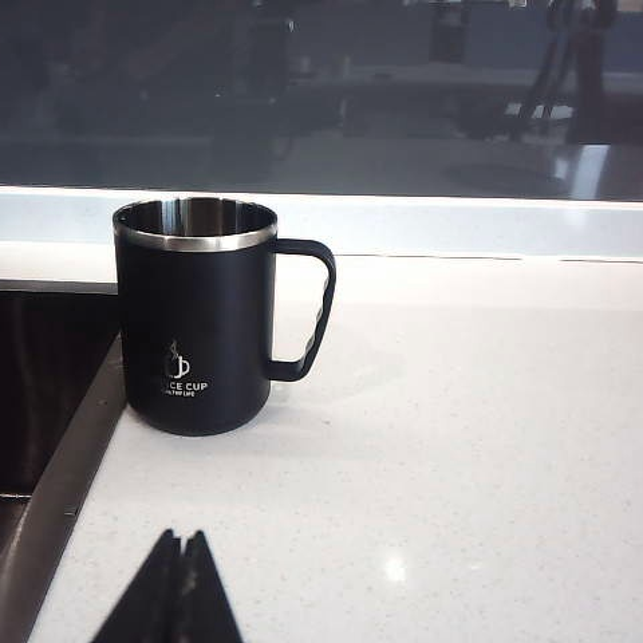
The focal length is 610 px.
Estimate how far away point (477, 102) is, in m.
0.563
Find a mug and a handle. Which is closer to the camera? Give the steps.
Mug: at (196, 257), depth ≈ 27.8 cm
Handle: at (287, 371), depth ≈ 33.7 cm
Compare the depths: 27.8 < 33.7
Answer: mug
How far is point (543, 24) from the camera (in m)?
0.534
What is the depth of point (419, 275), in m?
0.555
